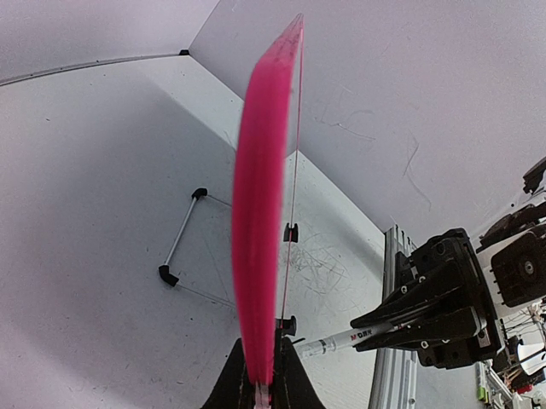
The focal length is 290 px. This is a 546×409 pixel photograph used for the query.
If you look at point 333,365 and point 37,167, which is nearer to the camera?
point 37,167

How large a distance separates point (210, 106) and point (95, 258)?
0.421 m

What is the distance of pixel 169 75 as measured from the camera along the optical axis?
0.565 m

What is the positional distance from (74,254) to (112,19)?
1.432ft

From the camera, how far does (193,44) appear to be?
0.717 m

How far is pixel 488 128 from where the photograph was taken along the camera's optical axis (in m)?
0.540

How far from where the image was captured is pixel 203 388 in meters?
0.238

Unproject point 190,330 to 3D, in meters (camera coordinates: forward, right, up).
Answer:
(0.272, -0.077, -0.135)

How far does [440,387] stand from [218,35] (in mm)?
1001

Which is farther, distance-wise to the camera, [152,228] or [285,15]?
[285,15]

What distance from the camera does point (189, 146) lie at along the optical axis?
0.457 meters

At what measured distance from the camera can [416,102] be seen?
588mm

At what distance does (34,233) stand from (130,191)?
0.133m

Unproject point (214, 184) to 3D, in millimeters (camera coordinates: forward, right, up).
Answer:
(439, -78, 22)

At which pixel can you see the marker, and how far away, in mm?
(341, 341), 147 mm

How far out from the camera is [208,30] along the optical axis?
2.260 ft

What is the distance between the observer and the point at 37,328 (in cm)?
17.8

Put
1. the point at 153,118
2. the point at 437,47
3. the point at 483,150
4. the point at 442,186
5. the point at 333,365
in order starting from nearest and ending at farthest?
1. the point at 333,365
2. the point at 153,118
3. the point at 437,47
4. the point at 483,150
5. the point at 442,186
